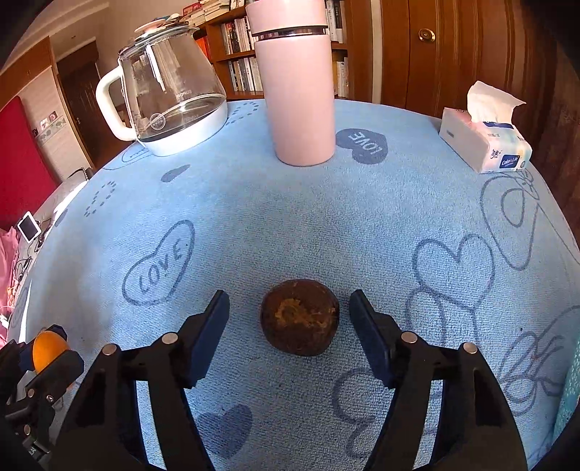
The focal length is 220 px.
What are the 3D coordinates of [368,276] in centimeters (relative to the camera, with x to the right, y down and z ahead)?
(4.9, 2.4, 12.8)

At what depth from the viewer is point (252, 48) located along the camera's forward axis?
82.5cm

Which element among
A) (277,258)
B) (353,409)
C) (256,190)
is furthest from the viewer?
(256,190)

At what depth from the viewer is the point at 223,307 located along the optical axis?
10.5cm

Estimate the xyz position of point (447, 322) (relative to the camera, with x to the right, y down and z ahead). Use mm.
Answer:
(94, 50, 100)

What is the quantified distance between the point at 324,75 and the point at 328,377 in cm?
20.8

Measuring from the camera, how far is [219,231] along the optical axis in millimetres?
164

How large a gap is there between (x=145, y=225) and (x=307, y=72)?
194mm

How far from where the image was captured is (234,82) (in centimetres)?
106.4

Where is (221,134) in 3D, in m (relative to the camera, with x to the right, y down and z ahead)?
(-0.092, -0.143, 0.276)

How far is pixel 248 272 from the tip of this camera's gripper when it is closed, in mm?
32

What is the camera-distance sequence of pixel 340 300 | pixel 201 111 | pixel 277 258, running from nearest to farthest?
pixel 340 300, pixel 277 258, pixel 201 111

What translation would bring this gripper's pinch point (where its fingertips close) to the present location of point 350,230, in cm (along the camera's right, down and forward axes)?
(4.2, -4.1, 2.1)

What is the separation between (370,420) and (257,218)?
0.153 meters

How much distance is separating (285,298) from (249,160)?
0.163 meters

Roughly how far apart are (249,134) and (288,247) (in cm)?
18.5

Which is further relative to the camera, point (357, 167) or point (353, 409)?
point (357, 167)

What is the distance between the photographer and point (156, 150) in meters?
0.257

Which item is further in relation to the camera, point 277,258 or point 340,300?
point 277,258

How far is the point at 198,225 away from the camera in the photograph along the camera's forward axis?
0.170 meters

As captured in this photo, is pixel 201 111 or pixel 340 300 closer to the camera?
pixel 340 300

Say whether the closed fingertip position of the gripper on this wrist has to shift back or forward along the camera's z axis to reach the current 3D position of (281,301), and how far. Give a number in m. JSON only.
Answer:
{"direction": "back", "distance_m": 0.023}

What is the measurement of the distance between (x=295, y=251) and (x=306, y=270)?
0.016m

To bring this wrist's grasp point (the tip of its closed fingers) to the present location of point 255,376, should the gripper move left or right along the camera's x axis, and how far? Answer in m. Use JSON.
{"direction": "left", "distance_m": 0.019}

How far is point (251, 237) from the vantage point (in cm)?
15.7

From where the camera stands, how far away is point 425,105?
0.725m

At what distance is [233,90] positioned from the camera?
110.8 cm
